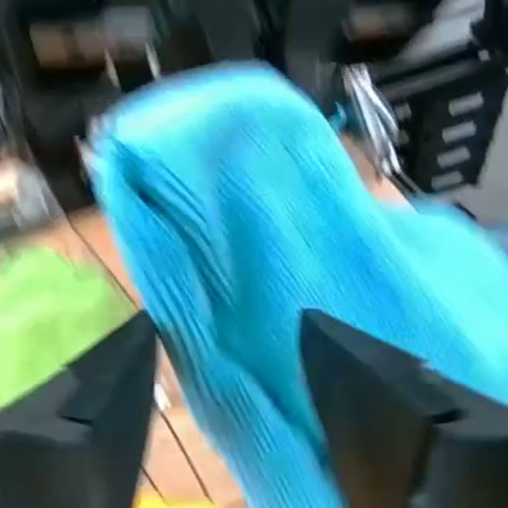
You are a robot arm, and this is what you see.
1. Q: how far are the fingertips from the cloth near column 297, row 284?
~1.1 inches.
